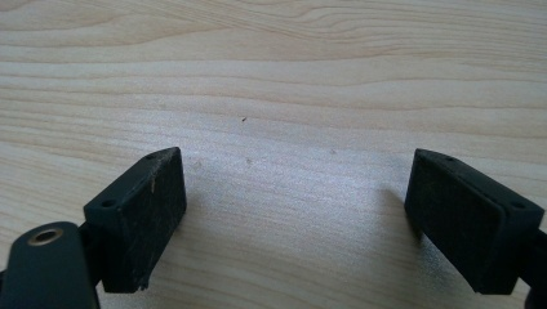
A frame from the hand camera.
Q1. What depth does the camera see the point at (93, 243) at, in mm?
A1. That's 54 millimetres.

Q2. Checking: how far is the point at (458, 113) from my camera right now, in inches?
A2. Roughly 4.8 inches from the viewpoint.

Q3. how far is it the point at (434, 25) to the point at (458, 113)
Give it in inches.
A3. Roughly 2.3 inches in a straight line.

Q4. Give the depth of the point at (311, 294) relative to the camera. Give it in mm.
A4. About 88 millimetres from the camera.

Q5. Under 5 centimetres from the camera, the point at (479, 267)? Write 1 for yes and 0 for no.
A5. 0

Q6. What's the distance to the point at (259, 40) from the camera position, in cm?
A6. Its depth is about 14.1 centimetres.

